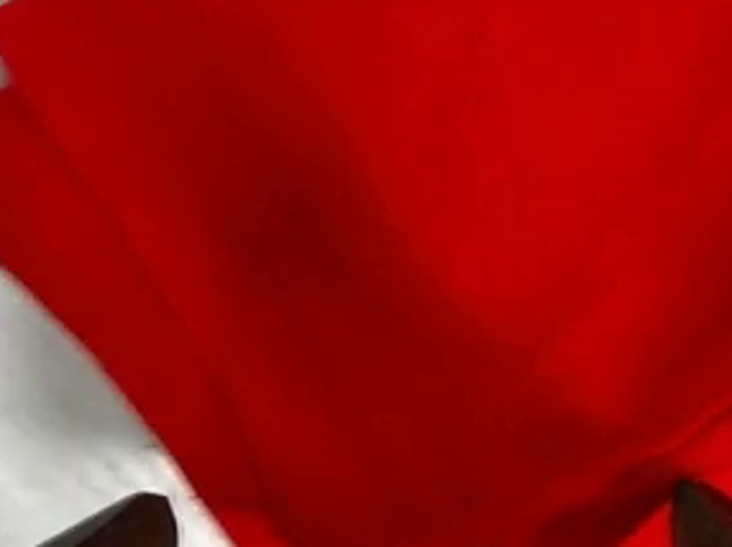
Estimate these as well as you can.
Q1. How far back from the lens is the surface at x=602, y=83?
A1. 0.150 meters.

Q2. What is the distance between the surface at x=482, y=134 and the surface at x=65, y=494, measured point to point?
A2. 0.087 meters.

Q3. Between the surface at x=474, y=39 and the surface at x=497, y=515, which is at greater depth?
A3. The surface at x=497, y=515.

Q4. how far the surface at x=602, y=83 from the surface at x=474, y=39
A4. 0.021 meters.

